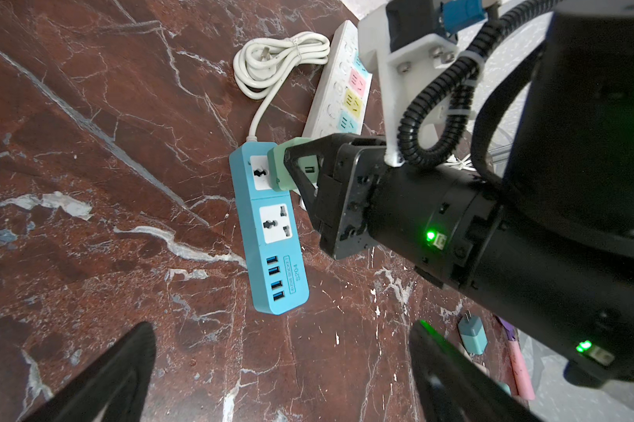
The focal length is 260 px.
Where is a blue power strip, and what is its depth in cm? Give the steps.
Position in the image: (279, 286)
Opposite edges: (241, 232), (295, 222)
Apparent size = √((295 − 241)² + (232 − 222)²) = 55 px
Actual size ≈ 5.6 cm
Distance from the camera = focal length × actual size ÷ apparent size = 260 × 5.6 ÷ 55 = 26.5 cm
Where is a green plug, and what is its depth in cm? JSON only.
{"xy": [282, 182], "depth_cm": 26.0}
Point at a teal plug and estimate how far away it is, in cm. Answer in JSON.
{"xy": [471, 325], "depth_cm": 45.6}
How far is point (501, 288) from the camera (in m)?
0.11
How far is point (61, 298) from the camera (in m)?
0.18
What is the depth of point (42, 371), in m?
0.17
